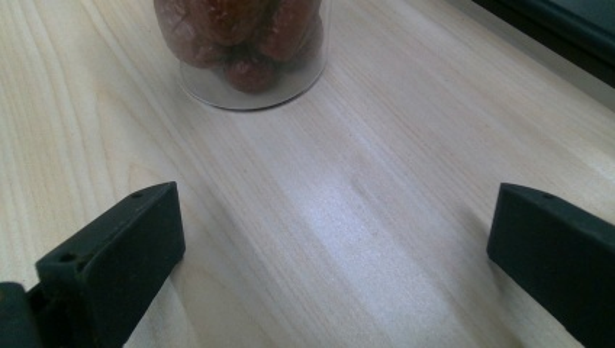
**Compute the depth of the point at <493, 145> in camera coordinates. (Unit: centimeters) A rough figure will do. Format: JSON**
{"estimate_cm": 11}

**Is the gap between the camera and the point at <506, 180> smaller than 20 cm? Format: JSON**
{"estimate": true}

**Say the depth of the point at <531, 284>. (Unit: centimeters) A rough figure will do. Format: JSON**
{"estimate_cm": 7}

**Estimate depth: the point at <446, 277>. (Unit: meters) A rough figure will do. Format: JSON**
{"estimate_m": 0.09}

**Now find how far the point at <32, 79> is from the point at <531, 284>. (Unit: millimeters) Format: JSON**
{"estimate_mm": 184}

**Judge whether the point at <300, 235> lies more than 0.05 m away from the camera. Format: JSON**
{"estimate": true}

